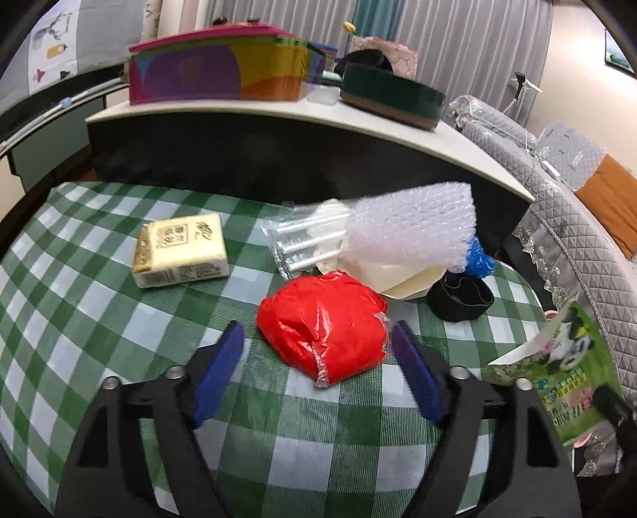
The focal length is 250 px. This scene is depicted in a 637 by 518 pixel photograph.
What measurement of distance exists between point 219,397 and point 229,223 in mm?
169

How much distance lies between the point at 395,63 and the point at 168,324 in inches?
30.99

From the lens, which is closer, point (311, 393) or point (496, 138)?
point (311, 393)

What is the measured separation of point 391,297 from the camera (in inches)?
6.59

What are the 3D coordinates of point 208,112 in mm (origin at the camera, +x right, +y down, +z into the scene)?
(-104, -139, 183)

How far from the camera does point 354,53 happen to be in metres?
0.468

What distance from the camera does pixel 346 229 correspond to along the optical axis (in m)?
0.171

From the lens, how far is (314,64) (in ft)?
0.801

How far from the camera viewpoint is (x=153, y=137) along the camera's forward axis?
200 millimetres

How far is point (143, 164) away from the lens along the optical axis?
223mm

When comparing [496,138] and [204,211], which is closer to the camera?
[204,211]

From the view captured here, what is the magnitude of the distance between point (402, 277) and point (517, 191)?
189 millimetres

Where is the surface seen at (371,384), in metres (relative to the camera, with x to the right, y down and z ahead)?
(0.033, 0.079, 0.139)

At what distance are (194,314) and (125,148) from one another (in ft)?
0.784

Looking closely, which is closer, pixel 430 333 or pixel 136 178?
pixel 430 333

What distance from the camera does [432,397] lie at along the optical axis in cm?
6.6

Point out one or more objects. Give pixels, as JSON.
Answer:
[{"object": "green checked table", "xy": [100, 319]}]

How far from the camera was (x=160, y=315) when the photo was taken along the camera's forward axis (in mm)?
142
